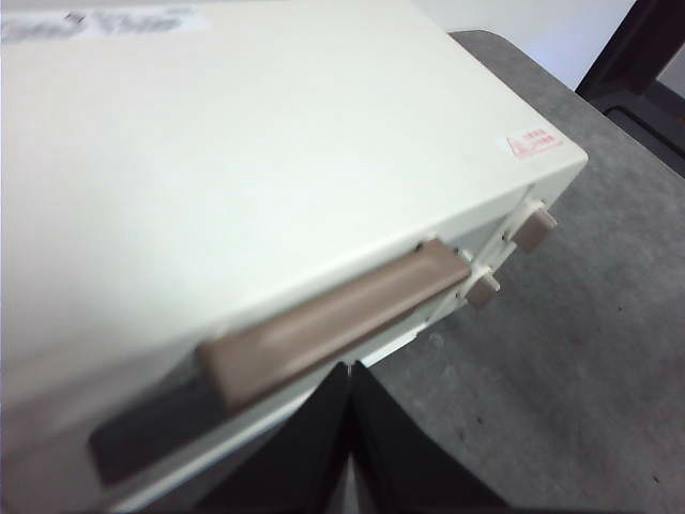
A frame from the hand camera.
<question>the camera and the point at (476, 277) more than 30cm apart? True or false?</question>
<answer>true</answer>
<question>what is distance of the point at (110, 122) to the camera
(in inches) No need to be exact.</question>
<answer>9</answer>
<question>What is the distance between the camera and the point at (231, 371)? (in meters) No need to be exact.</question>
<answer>0.18</answer>
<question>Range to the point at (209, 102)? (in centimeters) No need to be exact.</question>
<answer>25</answer>
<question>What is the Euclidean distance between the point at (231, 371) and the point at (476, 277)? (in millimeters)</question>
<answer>252</answer>
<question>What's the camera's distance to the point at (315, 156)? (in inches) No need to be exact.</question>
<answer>10</answer>
